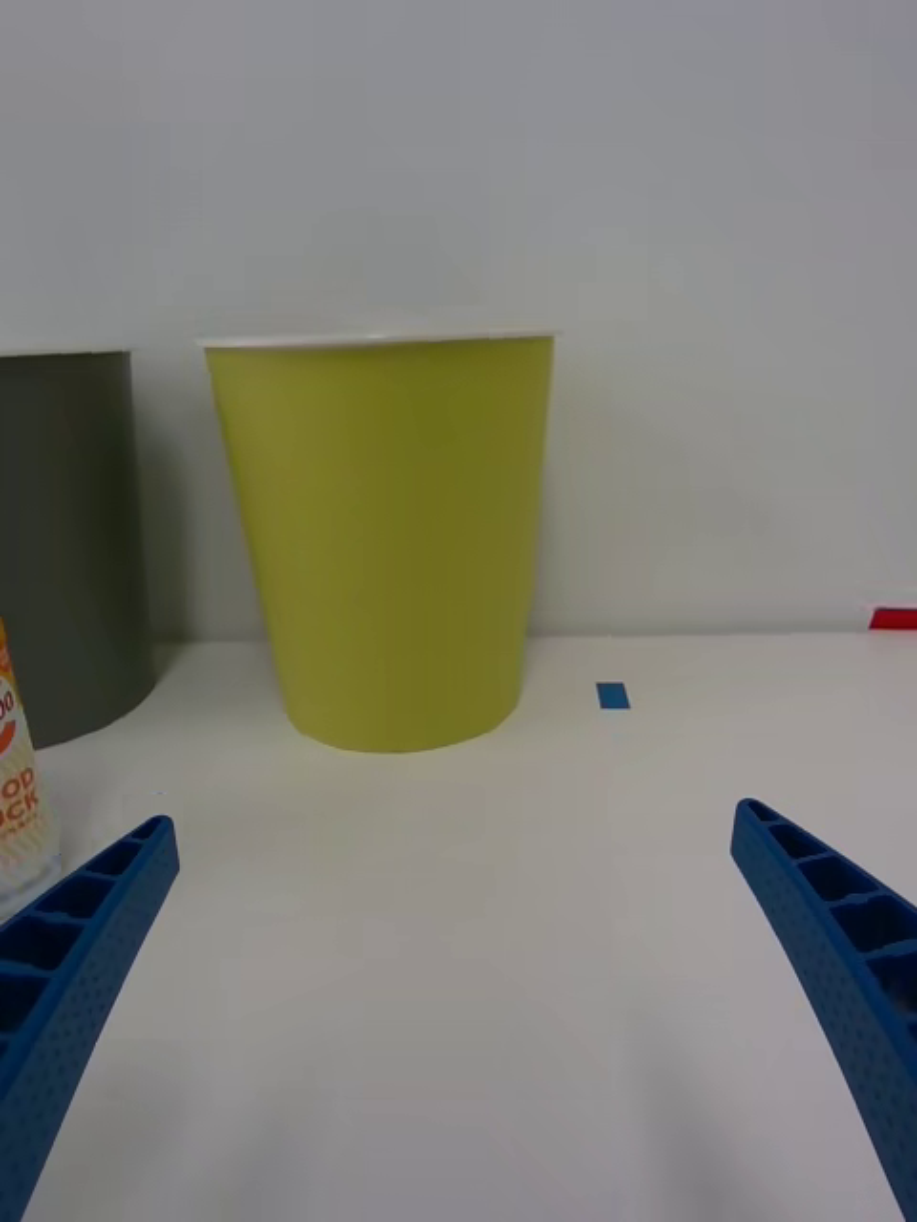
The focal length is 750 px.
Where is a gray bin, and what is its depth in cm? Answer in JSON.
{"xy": [67, 541], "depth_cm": 42.9}
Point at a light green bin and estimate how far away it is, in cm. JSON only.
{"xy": [390, 541], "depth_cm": 38.7}
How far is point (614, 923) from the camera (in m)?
0.307
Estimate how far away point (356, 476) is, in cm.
37.2
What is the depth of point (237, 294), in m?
0.515
